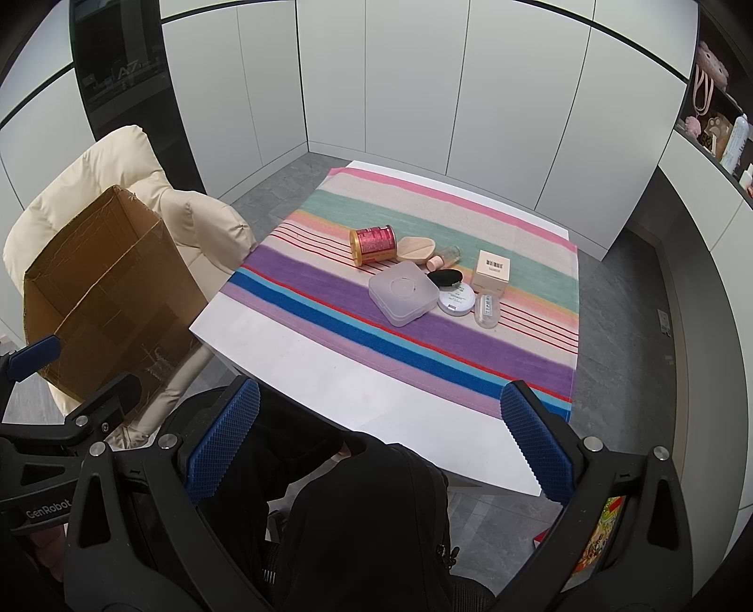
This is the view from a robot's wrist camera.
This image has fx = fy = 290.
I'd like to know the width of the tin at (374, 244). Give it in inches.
I'd put it at 3 in.

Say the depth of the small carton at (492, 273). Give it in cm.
The small carton at (492, 273) sits about 40 cm away.

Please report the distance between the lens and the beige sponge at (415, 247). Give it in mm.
Estimated at 455 mm.

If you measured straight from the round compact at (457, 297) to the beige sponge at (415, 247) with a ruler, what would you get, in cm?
Close to 11 cm.

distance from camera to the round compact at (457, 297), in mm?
That's 407 mm.

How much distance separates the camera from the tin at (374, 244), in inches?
It's about 17 in away.

